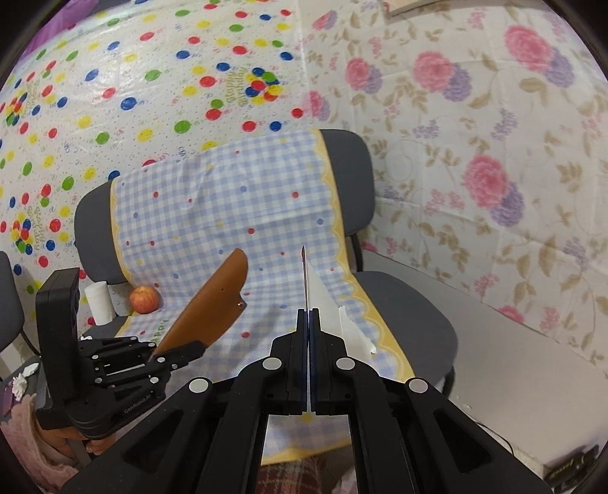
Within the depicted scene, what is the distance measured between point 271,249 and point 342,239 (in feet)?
0.565

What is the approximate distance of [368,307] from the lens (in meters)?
0.415

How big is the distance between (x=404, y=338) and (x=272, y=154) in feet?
1.539

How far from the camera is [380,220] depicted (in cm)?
68.2

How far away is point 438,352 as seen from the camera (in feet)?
0.958

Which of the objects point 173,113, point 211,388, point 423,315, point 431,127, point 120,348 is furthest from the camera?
point 173,113

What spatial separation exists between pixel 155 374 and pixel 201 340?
0.070 metres

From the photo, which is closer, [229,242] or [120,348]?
[120,348]

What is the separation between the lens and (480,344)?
0.456 metres

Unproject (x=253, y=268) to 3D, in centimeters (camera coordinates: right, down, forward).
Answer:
(-12.8, 2.2, 55.6)

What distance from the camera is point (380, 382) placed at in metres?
0.066

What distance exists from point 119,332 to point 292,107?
883 mm

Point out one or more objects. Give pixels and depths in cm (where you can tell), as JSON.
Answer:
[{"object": "flattened red Ultraman carton", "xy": [304, 272]}, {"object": "white paper roll", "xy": [100, 304]}, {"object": "blue checked cloth", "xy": [228, 213], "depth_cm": 50.1}, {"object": "grey chair seat", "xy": [410, 315], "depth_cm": 37.1}, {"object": "red apple", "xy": [143, 299], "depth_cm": 47.2}]

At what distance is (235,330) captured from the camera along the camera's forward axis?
39.2 centimetres

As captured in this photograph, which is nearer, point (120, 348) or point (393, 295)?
point (120, 348)

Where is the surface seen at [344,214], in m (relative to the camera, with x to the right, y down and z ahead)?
(0.088, -0.105, 0.541)

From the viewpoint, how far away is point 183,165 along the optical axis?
17.99 inches

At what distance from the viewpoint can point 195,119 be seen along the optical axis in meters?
0.574
